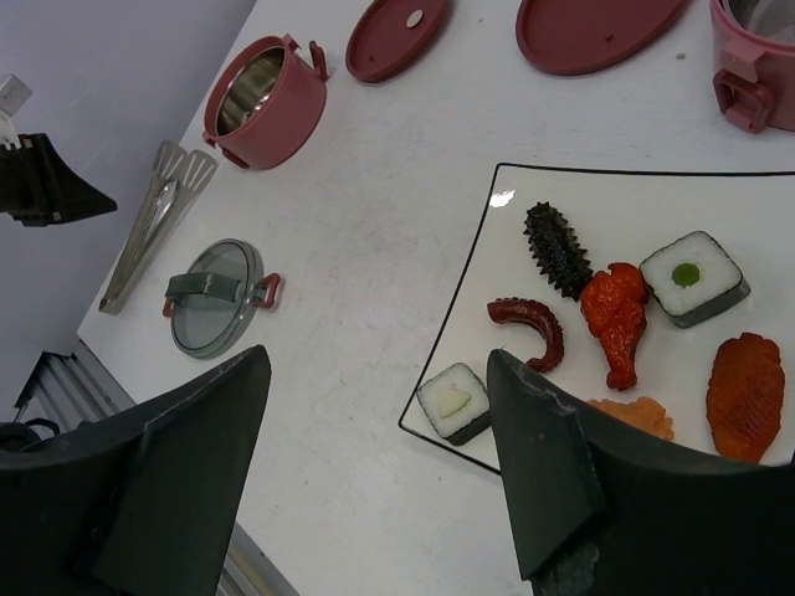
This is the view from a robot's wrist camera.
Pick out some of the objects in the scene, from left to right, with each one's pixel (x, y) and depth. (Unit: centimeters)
1. metal tongs: [179, 176]; 74.7 cm
2. glass pot lid: [209, 307]; 55.4 cm
3. red pot: [268, 101]; 53.2 cm
4. red round lid: [390, 35]; 55.3 cm
5. white sushi roll: [455, 401]; 31.3 cm
6. black sea cucumber: [557, 251]; 32.2 cm
7. red round lid: [568, 37]; 40.7 cm
8. orange fried chicken: [613, 304]; 28.0 cm
9. white rectangular tray: [615, 215]; 33.3 cm
10. white sushi roll: [692, 278]; 26.6 cm
11. orange fried chicken: [747, 381]; 23.8 cm
12. red pot: [754, 77]; 26.3 cm

